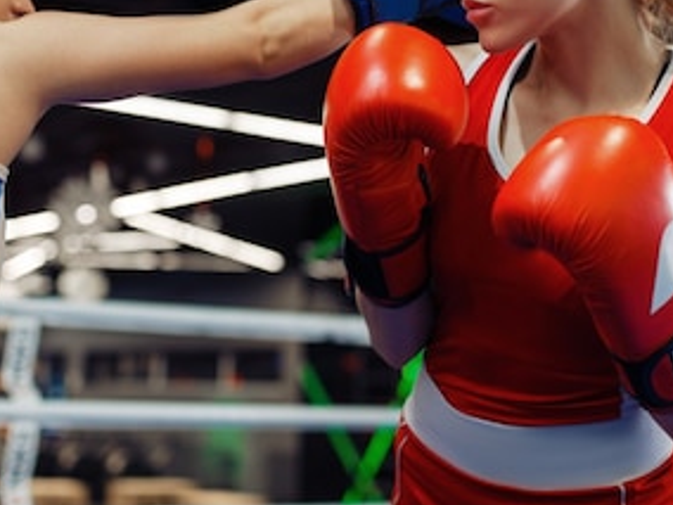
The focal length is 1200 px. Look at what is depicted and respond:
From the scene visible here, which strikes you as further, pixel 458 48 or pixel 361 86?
pixel 458 48

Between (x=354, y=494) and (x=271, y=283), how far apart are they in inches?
139

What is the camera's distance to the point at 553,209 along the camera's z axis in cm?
105

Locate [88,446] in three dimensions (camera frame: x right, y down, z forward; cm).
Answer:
(-246, 193, 1195)

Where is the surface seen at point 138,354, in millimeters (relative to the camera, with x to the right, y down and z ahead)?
(-2481, 1275, 15039)

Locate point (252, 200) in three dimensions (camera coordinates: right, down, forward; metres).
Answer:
(-0.87, -0.54, 12.44)

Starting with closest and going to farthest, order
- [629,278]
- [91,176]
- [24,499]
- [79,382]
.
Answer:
[629,278] < [24,499] < [91,176] < [79,382]

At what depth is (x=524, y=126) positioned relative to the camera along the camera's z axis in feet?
4.32

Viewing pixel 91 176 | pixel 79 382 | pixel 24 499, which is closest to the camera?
pixel 24 499

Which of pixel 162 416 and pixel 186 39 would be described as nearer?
pixel 186 39

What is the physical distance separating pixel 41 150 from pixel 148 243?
4.45 metres

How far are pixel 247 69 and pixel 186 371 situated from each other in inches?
514

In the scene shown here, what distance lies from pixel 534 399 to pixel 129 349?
14285 millimetres

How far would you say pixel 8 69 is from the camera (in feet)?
3.53

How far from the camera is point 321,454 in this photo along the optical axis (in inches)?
390

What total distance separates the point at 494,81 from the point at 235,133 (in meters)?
8.40

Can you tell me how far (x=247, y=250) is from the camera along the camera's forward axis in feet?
42.8

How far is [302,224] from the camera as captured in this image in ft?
39.5

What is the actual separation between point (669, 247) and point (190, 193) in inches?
438

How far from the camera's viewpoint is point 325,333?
282cm

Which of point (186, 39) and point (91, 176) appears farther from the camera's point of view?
point (91, 176)

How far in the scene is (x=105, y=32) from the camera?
1106mm

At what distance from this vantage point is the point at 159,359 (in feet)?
48.0
